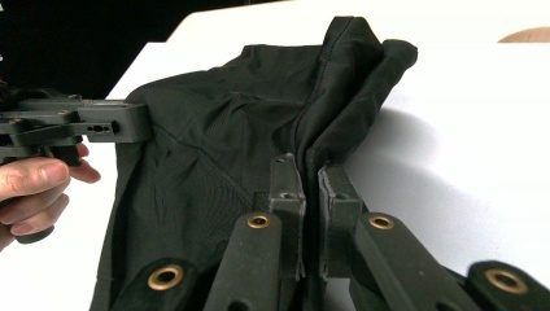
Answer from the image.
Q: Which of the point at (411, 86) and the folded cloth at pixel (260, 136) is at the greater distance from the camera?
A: the point at (411, 86)
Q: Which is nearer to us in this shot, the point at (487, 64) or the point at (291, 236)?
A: the point at (291, 236)
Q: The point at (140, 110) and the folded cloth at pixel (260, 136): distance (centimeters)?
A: roughly 8.2 cm
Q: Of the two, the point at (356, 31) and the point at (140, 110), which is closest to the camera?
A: the point at (356, 31)
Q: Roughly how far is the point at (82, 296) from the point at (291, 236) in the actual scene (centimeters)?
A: roughly 28.9 cm
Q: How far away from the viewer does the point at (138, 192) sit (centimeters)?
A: roughly 18.0 cm
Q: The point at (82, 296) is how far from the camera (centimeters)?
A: roughly 26.6 cm
